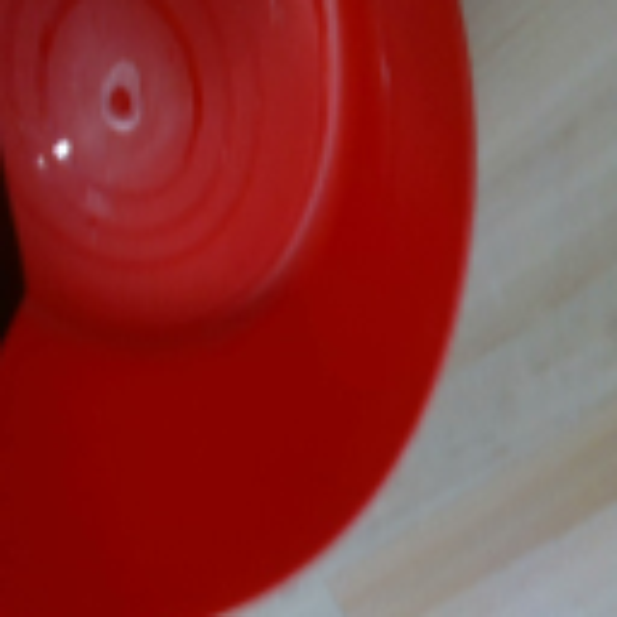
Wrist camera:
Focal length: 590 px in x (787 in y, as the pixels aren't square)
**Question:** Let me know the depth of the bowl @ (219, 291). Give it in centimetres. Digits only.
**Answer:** 14.0

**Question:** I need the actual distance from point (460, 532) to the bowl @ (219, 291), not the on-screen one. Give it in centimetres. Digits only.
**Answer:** 10.5

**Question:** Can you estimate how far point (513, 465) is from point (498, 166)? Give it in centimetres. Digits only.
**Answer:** 7.7

